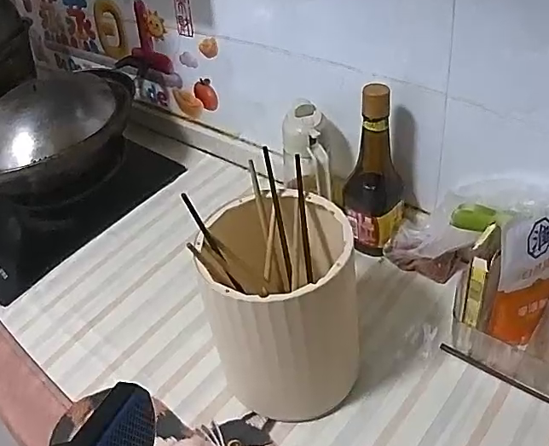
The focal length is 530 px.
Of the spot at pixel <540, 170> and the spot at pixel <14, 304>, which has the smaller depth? Looks like the spot at pixel <540, 170>.
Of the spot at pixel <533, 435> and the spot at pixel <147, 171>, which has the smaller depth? Looks like the spot at pixel <533, 435>.
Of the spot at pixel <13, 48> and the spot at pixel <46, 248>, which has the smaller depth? Looks like the spot at pixel <46, 248>.
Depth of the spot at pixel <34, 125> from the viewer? 804mm or so.
